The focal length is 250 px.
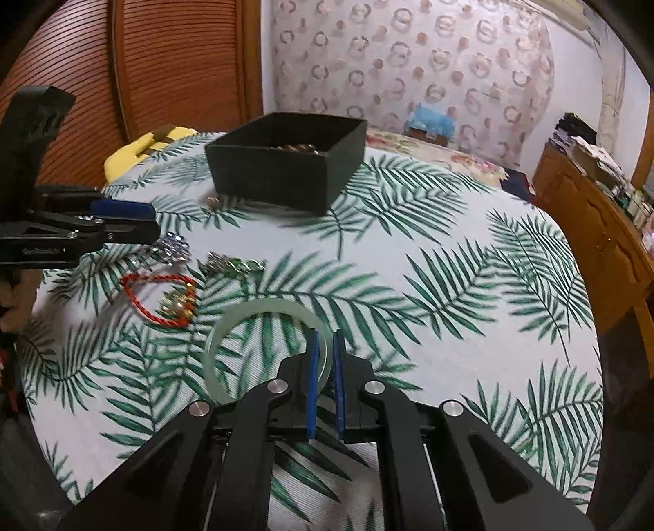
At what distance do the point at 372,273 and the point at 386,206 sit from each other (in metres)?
0.086

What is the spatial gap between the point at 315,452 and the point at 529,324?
17.1 cm

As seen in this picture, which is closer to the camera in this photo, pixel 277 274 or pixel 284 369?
pixel 284 369

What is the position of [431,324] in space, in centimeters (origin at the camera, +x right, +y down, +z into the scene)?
(6.6, 3.1, 14.6)

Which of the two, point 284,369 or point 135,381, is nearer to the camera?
point 284,369

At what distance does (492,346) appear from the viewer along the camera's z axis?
0.134 m

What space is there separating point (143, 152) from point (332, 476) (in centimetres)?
84.9

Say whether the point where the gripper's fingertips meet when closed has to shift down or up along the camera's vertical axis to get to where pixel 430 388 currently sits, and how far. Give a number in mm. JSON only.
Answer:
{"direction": "down", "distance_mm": 25}

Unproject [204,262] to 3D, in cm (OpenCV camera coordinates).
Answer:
(-9.3, -1.0, 17.7)

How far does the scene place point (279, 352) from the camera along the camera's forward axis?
5.29 inches

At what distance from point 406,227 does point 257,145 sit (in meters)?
0.202

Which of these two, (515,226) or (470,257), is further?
(515,226)

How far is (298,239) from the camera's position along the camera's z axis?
195 millimetres

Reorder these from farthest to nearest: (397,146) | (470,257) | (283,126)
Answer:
(397,146), (283,126), (470,257)

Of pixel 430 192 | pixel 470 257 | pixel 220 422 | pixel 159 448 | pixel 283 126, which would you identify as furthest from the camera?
pixel 283 126

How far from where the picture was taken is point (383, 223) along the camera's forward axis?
20.8 centimetres

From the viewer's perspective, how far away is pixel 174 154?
342mm

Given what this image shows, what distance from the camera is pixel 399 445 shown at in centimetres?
5.3

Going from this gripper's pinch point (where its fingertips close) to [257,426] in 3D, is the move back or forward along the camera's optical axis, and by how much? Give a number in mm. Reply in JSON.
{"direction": "back", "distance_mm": 69}

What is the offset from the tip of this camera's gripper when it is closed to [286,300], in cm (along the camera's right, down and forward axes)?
(-2.5, -2.1, 2.5)

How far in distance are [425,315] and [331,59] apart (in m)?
2.217

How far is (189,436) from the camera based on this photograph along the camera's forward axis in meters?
0.052

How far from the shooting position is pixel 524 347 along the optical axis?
0.130 meters

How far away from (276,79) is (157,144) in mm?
1804

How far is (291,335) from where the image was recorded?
0.465 feet

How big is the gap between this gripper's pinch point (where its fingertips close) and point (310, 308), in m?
0.032

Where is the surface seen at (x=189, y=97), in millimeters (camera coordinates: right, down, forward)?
(-599, -787, 781)
